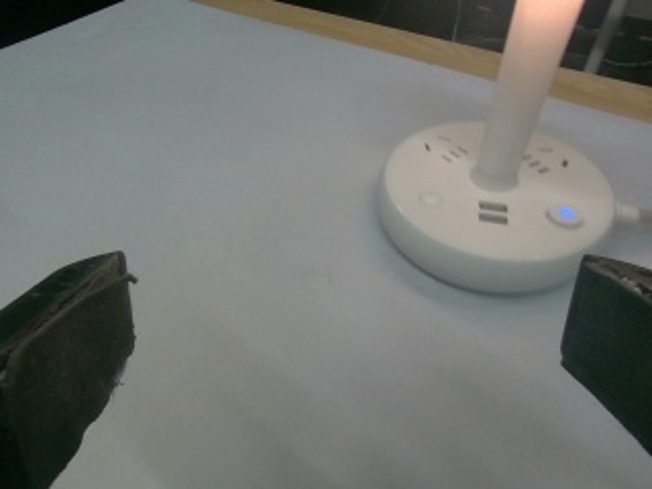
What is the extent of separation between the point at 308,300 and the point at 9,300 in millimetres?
160

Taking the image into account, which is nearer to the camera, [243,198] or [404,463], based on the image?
[404,463]

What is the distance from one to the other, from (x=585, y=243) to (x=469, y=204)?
0.054m

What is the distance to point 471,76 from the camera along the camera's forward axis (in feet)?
1.244

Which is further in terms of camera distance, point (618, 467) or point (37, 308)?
point (618, 467)

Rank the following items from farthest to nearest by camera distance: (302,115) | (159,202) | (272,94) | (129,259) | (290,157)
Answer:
(272,94) > (302,115) > (290,157) > (159,202) > (129,259)

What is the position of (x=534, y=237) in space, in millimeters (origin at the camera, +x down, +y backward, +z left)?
(-3, -211, -97)

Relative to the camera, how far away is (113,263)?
0.079 m

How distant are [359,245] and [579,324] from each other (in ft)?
0.552

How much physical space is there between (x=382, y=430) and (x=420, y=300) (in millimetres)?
69

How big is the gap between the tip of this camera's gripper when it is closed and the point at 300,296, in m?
0.116

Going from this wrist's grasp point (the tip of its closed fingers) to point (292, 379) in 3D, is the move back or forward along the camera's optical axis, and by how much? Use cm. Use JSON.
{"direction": "forward", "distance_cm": 8.2}

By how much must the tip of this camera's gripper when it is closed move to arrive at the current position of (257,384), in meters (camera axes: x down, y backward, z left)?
(0.055, -0.081, 0.033)

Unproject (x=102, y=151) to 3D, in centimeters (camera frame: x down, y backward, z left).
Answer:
(-6.8, -31.7, 16.5)

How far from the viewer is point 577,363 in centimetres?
8.5

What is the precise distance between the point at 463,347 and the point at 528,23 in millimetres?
138

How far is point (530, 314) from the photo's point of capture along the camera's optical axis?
0.710ft

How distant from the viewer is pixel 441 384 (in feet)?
0.633

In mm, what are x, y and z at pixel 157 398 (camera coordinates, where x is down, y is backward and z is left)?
(67, -189, 74)

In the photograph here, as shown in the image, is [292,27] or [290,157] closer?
[290,157]

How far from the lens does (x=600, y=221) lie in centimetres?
21.6

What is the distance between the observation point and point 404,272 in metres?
0.235

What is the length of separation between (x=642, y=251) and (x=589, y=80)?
219 millimetres

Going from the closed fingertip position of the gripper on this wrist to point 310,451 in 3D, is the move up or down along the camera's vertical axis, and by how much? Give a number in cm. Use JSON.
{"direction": "down", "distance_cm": 7.5}

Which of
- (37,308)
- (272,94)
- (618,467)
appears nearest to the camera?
(37,308)

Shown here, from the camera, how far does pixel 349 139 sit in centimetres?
32.0

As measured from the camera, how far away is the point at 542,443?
6.92 inches
